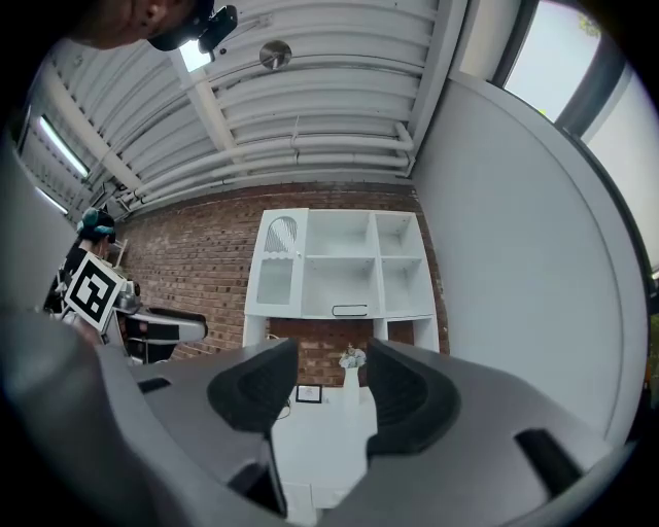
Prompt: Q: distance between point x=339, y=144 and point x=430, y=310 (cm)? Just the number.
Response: 135.9

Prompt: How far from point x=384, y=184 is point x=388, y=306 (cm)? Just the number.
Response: 124.6

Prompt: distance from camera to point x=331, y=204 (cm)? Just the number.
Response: 139.4

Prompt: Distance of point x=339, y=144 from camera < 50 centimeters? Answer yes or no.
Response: No.

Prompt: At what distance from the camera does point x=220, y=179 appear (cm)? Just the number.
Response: 135.6

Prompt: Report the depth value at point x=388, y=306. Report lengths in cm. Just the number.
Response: 99.6

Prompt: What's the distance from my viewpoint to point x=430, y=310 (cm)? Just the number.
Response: 74.4

